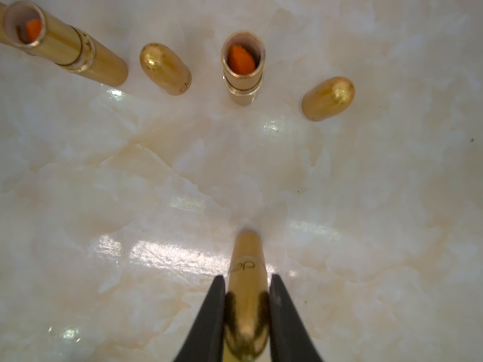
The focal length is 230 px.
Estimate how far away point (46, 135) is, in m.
0.142
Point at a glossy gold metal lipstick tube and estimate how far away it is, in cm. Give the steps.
Location: (246, 299)
Edge pixels: (225, 296), (268, 296)
Apparent size = 268 - 225 = 43 px
Real size ≈ 1.6 cm
Depth = focal length * real size / apparent size = 230 * 1.6 / 43 = 8.6 cm
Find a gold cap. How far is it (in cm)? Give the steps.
Location: (164, 68)
Edge pixels: (152, 81), (177, 56)
Apparent size = sqrt((177 - 152)^2 + (81 - 56)^2) = 35 px
Real size ≈ 1.7 cm
Depth = focal length * real size / apparent size = 230 * 1.7 / 35 = 11.2 cm
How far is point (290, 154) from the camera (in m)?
0.145
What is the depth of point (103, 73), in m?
0.123
